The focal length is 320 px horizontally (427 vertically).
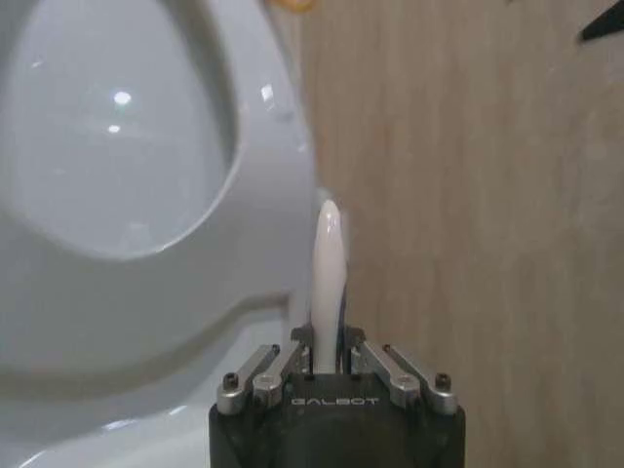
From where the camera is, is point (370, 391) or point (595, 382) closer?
point (370, 391)

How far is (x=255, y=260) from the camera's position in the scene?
0.289 m

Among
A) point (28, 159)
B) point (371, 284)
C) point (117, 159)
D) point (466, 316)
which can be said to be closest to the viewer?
point (28, 159)

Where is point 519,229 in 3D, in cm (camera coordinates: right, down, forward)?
(32.9, -1.1, 50.7)

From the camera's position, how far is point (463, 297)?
575 mm

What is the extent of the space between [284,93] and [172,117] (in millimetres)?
126

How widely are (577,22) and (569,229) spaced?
0.222 metres

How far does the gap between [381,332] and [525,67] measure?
1.511ft

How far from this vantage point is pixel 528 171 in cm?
49.6

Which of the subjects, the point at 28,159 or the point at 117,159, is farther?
the point at 117,159

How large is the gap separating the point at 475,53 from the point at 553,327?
1.198 ft

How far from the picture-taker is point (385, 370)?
132mm

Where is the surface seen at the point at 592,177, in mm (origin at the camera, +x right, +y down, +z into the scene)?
(387, -63, 438)

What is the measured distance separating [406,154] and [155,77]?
0.487m

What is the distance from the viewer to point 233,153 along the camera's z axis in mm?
350

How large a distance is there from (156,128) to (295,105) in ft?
0.497

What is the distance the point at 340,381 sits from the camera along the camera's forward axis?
0.133 meters

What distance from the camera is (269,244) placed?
0.296 metres

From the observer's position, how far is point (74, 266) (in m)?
0.215

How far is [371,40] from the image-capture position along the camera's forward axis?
74.3 cm

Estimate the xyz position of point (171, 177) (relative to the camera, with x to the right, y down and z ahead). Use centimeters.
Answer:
(-15.2, -4.9, 33.9)

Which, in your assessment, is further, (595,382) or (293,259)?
(595,382)

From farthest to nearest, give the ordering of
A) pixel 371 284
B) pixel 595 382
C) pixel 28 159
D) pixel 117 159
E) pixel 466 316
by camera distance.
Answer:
pixel 371 284 → pixel 466 316 → pixel 595 382 → pixel 117 159 → pixel 28 159
